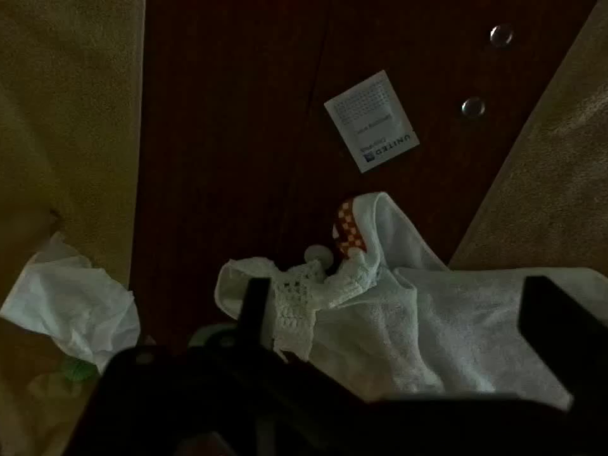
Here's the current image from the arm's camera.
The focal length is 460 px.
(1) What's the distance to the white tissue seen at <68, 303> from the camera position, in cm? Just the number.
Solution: 52.6
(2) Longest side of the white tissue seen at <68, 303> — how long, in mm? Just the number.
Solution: 152
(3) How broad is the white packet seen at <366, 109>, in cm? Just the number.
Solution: 6.2
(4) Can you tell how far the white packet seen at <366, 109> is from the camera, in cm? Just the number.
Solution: 44.5
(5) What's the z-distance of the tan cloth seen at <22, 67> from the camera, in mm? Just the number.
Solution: 447
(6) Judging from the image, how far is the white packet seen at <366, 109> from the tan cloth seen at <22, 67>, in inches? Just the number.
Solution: 13.1
